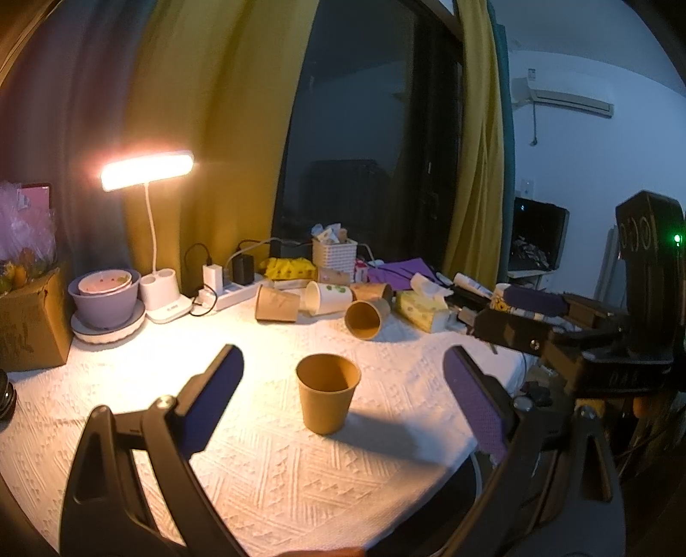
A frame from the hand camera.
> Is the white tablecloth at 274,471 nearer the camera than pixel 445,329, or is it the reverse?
The white tablecloth at 274,471.
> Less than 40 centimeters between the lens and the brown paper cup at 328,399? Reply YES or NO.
YES.
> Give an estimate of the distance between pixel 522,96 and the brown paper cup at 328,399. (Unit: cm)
263.6 centimeters.
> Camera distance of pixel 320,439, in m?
0.255 meters.
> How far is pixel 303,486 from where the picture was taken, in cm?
19.2 centimeters.
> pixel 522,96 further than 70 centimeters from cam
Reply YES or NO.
YES.
